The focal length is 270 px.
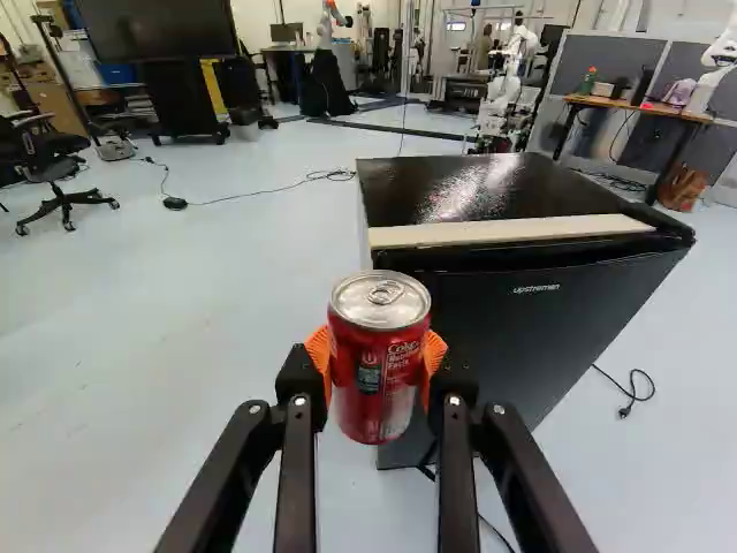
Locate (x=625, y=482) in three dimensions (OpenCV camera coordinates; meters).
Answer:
(0.769, 0.607, 0.839)

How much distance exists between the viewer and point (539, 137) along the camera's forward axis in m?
3.101

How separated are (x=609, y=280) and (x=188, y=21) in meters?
4.164

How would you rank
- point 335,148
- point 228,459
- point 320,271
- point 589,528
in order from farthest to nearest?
point 335,148, point 320,271, point 589,528, point 228,459

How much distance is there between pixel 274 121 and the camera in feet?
13.959

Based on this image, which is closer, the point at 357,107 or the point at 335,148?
the point at 335,148

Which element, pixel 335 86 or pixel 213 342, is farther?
pixel 335 86

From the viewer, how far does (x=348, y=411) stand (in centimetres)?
19.2

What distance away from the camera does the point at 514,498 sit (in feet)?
0.326

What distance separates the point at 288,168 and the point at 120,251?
173.0cm

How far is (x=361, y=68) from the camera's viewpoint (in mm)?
7092

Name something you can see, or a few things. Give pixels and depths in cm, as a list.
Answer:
- red can [378, 392]: 17.7 cm

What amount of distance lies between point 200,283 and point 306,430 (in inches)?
66.77

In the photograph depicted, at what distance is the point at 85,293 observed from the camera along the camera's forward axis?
1.436 metres

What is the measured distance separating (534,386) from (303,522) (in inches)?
25.25

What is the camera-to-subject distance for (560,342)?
50.3 centimetres

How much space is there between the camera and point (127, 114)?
12.941 ft

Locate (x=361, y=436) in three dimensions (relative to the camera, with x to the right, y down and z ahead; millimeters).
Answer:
(-14, 109, 203)
